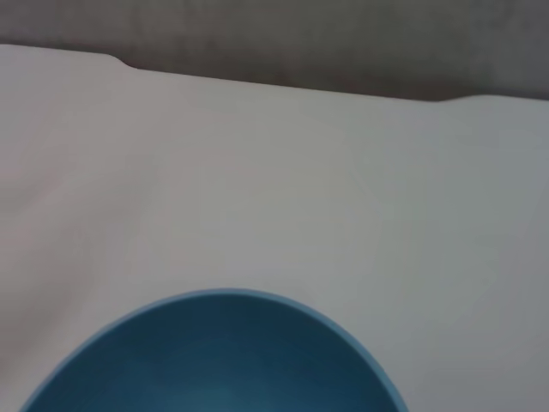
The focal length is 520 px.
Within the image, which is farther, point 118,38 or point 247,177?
point 118,38

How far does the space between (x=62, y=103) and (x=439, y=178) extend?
0.366 metres

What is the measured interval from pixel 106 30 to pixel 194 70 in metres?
0.110

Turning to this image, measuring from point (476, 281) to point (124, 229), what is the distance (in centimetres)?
23.6

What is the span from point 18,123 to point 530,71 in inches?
18.64

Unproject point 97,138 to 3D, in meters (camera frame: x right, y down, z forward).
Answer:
(-0.162, -0.061, 0.463)

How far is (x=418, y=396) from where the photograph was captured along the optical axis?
0.261 meters

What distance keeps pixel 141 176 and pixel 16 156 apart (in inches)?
4.69

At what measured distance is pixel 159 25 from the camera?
1.854ft

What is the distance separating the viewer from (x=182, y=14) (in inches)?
21.53

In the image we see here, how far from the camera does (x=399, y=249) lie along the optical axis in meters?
0.341

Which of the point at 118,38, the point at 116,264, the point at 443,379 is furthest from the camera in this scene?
the point at 118,38

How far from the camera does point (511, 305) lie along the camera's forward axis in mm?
302

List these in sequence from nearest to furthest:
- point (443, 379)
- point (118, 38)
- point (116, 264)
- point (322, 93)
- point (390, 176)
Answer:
point (443, 379)
point (116, 264)
point (390, 176)
point (322, 93)
point (118, 38)

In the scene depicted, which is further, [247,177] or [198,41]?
[198,41]

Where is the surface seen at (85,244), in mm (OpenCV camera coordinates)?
(-134, 25, 359)

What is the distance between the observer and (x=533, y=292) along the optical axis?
0.308m

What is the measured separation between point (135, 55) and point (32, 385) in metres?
0.424

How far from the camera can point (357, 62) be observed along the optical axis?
1.699 feet

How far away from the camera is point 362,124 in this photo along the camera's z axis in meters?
0.462

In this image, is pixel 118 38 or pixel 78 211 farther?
pixel 118 38

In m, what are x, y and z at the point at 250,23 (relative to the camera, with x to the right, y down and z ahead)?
(-0.031, -0.186, 0.528)

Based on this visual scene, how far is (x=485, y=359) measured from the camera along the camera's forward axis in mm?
276
